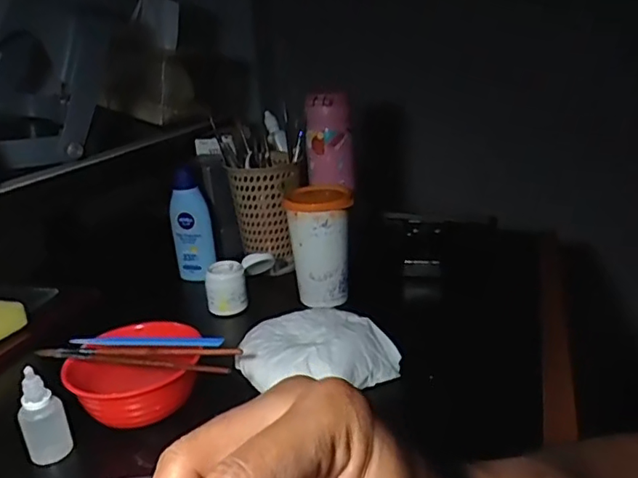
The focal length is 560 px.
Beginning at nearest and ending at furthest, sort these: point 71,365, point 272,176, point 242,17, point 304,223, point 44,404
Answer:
point 44,404 → point 71,365 → point 304,223 → point 272,176 → point 242,17

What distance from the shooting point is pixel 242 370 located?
1.622 ft

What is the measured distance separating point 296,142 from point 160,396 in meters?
0.378

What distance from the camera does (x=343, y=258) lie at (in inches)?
24.45

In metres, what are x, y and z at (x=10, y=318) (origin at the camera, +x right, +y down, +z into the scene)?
(-0.324, 0.084, 0.593)

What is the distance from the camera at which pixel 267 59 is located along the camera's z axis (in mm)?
1128

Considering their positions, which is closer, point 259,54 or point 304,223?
point 304,223

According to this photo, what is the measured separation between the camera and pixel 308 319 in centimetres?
53.5

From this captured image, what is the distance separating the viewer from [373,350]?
493 millimetres

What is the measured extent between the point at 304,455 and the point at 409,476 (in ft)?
0.133

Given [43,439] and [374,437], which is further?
[43,439]

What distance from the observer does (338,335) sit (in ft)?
1.603

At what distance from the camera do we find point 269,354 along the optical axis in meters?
0.483

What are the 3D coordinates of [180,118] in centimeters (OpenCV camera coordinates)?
(-19.0, -16.5, 77.4)

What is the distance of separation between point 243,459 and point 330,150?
1.809 ft

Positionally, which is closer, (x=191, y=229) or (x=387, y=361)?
(x=387, y=361)

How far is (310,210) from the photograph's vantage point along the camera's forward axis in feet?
1.926

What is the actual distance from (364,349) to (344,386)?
0.983 feet

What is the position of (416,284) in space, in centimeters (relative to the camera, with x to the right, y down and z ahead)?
(11.7, 5.5, 67.9)

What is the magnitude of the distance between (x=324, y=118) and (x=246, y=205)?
0.145 metres

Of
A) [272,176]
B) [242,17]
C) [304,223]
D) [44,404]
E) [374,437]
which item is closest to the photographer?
[374,437]

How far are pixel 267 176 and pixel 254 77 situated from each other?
558 millimetres

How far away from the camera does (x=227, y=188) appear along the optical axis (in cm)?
73.4
